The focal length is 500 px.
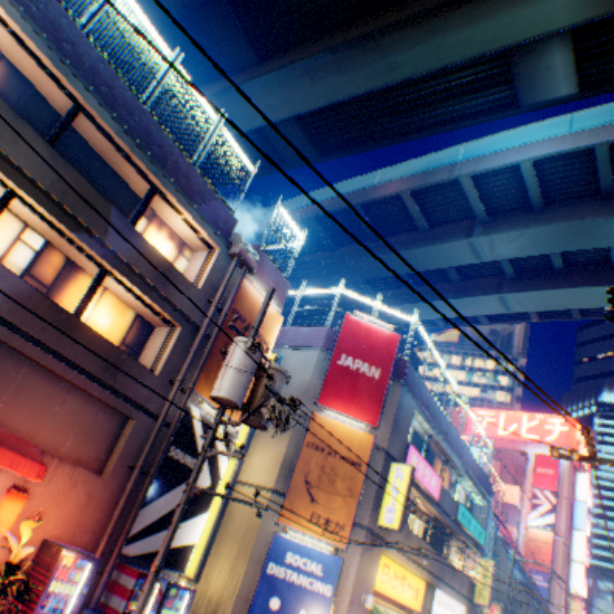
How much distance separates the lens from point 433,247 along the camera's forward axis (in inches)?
1206

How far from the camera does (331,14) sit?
23657 millimetres

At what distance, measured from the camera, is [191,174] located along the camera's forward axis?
15.1m

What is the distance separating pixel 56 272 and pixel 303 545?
1209 cm

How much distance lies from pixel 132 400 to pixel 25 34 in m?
9.01

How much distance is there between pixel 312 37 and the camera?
24866 mm

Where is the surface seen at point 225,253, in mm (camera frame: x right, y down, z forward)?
(-2706, -1722, 16220)

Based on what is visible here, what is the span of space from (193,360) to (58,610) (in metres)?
6.79

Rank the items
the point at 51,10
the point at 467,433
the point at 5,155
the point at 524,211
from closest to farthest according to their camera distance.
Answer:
the point at 5,155 → the point at 51,10 → the point at 524,211 → the point at 467,433

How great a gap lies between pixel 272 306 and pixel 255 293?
3.37 ft

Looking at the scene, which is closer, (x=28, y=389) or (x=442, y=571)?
(x=28, y=389)

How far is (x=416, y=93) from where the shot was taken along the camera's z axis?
25757 mm

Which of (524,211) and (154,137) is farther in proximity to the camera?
(524,211)

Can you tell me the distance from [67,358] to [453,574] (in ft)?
76.7

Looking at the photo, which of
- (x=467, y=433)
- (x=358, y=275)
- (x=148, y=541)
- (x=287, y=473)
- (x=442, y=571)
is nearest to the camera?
(x=148, y=541)

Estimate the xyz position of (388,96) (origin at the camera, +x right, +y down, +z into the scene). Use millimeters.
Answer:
(4154, -10860, 26463)

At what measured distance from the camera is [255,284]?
17231 millimetres

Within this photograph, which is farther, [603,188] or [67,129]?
[603,188]

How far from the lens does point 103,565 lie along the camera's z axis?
12.1 metres

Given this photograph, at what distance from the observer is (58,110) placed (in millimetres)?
12723

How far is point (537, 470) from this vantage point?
61.4 meters

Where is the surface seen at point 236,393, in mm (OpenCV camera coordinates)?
(-1679, 2040, 11502)

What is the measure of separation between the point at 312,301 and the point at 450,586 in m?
24.4
